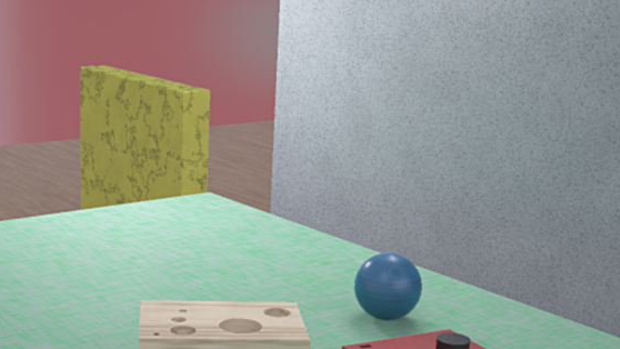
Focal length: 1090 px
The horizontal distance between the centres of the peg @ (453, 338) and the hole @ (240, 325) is 20.0 cm.
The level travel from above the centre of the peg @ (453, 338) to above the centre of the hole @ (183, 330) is 24.9 cm.
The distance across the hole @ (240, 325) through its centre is 3.6 cm.
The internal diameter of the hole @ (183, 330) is 2.2 cm.
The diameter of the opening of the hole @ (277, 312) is 2.4 cm.
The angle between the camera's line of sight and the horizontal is 12°.
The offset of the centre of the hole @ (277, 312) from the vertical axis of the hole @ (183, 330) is 9.3 cm.
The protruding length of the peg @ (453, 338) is 1.3 cm.
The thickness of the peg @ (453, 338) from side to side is 3.0 cm.
